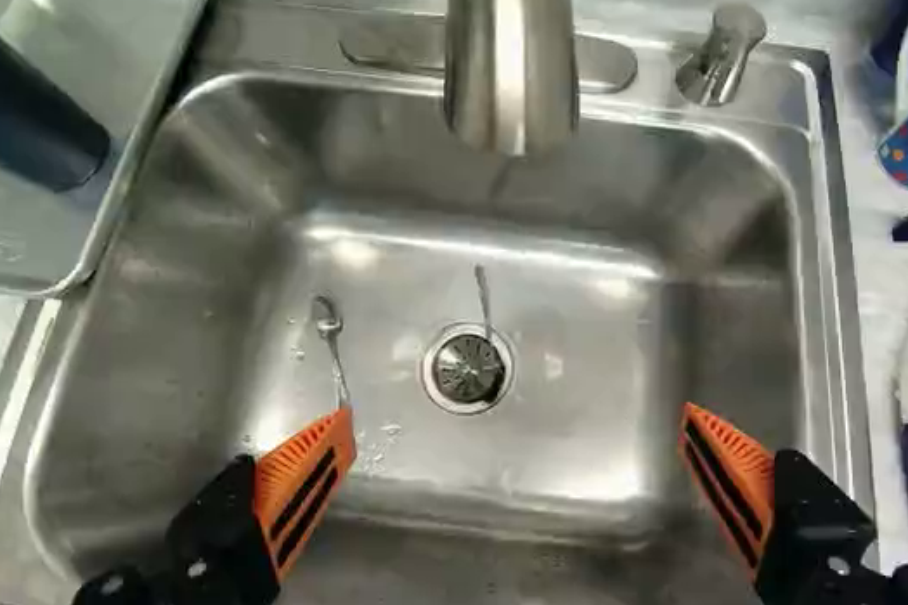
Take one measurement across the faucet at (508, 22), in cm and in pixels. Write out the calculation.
Physical span: about 4.5 cm
Opposite edges: (446, 22), (572, 22)
Span in the image = 572 - 446 = 126 px
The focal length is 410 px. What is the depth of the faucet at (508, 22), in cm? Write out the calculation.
Depth = focal length * physical span / span in the image = 410 * 4.5 / 126 = 14.6 cm
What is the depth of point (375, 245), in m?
0.53
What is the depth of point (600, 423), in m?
0.47
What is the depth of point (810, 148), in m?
0.35
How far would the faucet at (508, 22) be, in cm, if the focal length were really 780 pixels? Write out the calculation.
Depth = focal length * physical span / span in the image = 780 * 4.5 / 126 = 27.9 cm
